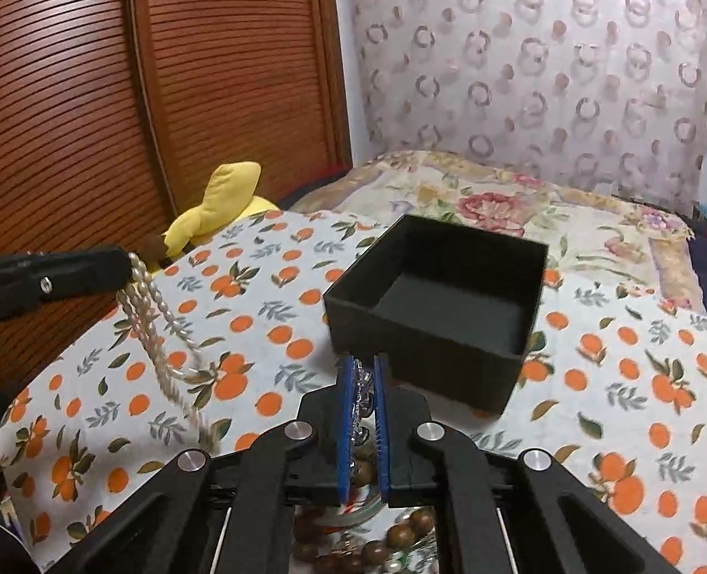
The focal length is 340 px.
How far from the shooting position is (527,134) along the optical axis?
5.417ft

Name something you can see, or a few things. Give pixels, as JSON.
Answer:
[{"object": "reddish slatted wooden wardrobe doors", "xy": [87, 71]}]

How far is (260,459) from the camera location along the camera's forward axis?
0.069 m

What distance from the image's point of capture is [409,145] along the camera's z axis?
209.5 cm

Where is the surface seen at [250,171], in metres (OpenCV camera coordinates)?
(-0.199, -0.219, 0.609)

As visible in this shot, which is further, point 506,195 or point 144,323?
point 506,195

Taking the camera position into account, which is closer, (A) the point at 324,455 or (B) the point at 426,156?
(A) the point at 324,455

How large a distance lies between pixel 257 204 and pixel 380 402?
2.114 feet

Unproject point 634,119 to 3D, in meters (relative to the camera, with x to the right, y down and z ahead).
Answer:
(1.518, -0.904, 1.214)

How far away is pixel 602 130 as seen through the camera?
1.372m

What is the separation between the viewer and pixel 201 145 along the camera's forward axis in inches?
31.50

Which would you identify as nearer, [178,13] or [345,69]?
[178,13]

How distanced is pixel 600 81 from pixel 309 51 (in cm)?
151.2

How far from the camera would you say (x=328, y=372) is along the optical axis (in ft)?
0.783

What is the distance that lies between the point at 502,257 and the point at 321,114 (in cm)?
114.9

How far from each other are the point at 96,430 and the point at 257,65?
1035 mm

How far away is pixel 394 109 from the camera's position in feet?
6.531

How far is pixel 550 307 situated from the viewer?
261 mm
